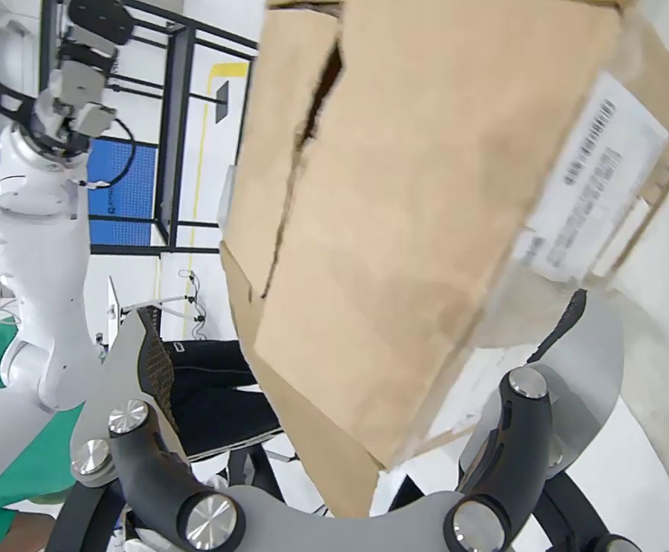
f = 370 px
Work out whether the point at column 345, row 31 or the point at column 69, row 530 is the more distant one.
Of the point at column 345, row 31 and the point at column 69, row 530, the more remote from the camera is the point at column 345, row 31.
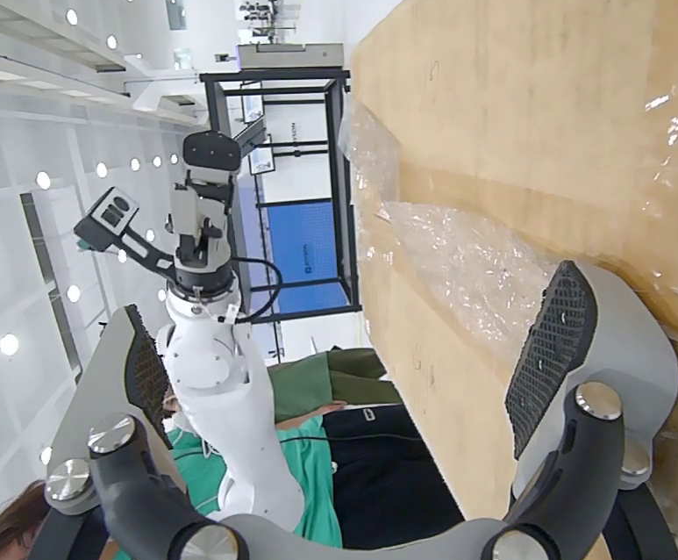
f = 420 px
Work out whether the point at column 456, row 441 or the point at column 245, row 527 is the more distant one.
Of the point at column 456, row 441 and the point at column 245, row 527, the more remote from the camera is the point at column 456, row 441.
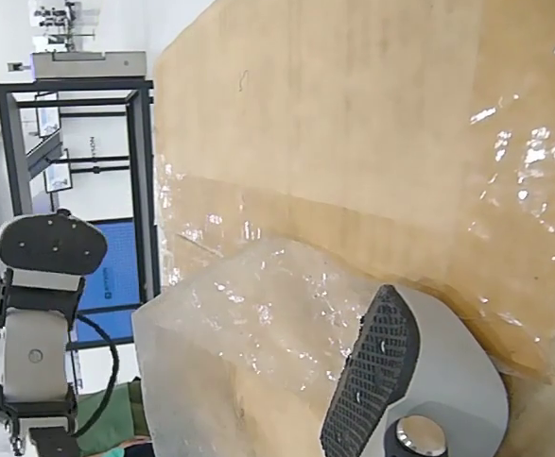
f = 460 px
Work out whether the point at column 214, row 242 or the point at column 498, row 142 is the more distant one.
Of the point at column 214, row 242 and the point at column 498, row 142, the more remote from the camera is the point at column 214, row 242.
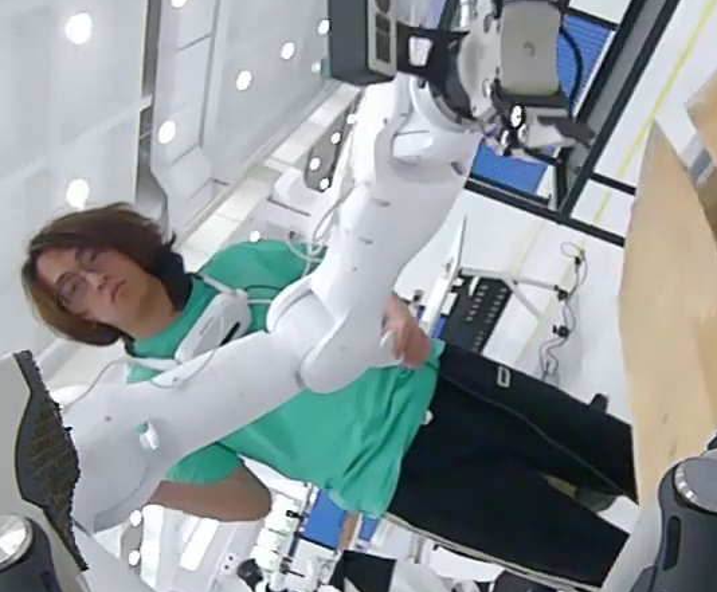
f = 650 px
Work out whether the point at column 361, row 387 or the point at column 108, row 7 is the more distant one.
Of the point at column 361, row 387 and the point at column 108, row 7, the more remote from the camera is the point at column 108, row 7.
